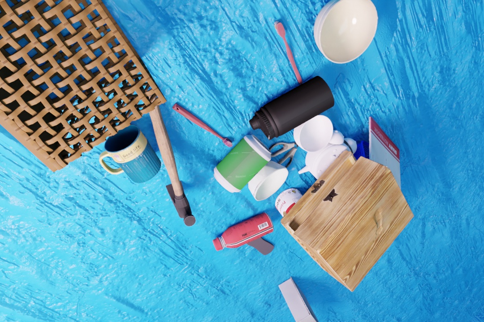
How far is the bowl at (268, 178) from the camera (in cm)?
109.5
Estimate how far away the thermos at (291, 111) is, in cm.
100.0
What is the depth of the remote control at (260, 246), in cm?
128.9
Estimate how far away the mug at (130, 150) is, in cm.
90.1
